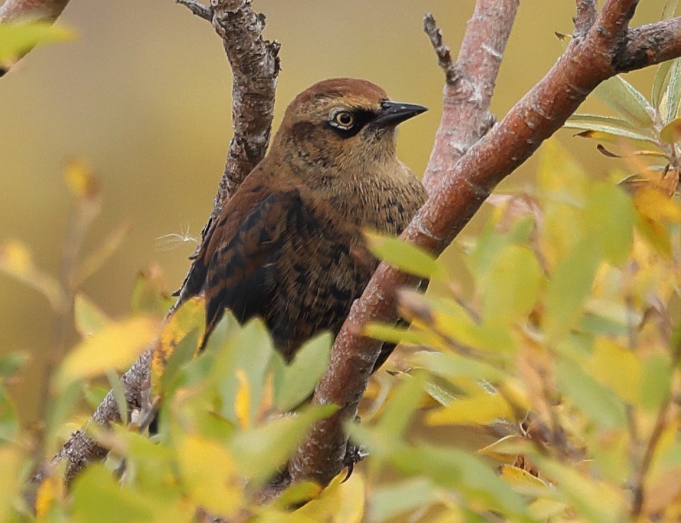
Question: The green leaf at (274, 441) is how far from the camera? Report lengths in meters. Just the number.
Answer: 0.582

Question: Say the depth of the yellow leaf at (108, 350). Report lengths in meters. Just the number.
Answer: 0.610

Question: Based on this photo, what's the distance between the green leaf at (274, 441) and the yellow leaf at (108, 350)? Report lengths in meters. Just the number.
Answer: 0.076

